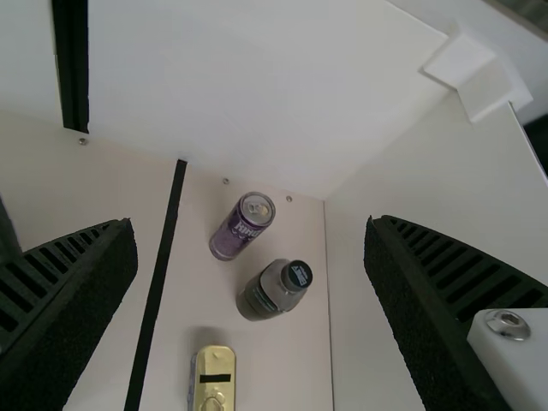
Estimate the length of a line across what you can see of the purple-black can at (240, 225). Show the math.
True size ≈ 5.0 cm
Edges: (229, 214), (253, 238)
Size in the image = √((253 − 229)² + (238 − 214)²) = 34 px
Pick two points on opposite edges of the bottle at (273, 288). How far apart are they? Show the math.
True size ≈ 6.5 cm
Edges: (260, 272), (291, 310)
Size in the image = √((291 − 260)² + (310 − 272)²) = 49 px
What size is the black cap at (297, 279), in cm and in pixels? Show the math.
True size ≈ 4.0 cm
Edges: (297, 260), (297, 291)
Size in the image = 291 − 260 = 31 px
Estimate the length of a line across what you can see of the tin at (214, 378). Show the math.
True size ≈ 6.1 cm
Edges: (189, 378), (235, 378)
Size in the image = 235 − 189 = 46 px
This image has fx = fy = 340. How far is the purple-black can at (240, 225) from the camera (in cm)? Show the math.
Depth = focal length × true size / size in the image = 340 × 5.0 / 34 = 50.0 cm
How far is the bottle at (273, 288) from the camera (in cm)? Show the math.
Depth = focal length × true size / size in the image = 340 × 6.5 / 49 = 45.1 cm
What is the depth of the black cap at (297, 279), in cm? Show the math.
Depth = focal length × true size / size in the image = 340 × 4.0 / 31 = 43.9 cm
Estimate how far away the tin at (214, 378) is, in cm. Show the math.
Depth = focal length × true size / size in the image = 340 × 6.1 / 46 = 45.1 cm
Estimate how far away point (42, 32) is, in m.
0.423
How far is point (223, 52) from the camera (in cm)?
44.4
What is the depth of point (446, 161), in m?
0.472
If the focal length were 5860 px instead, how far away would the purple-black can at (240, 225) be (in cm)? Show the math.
Depth = focal length × true size / size in the image = 5860 × 5.0 / 34 = 861.8 cm
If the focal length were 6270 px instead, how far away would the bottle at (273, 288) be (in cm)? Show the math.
Depth = focal length × true size / size in the image = 6270 × 6.5 / 49 = 831.7 cm
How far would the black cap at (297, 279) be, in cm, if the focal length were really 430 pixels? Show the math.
Depth = focal length × true size / size in the image = 430 × 4.0 / 31 = 55.5 cm
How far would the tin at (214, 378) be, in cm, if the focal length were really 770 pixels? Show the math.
Depth = focal length × true size / size in the image = 770 × 6.1 / 46 = 102.1 cm
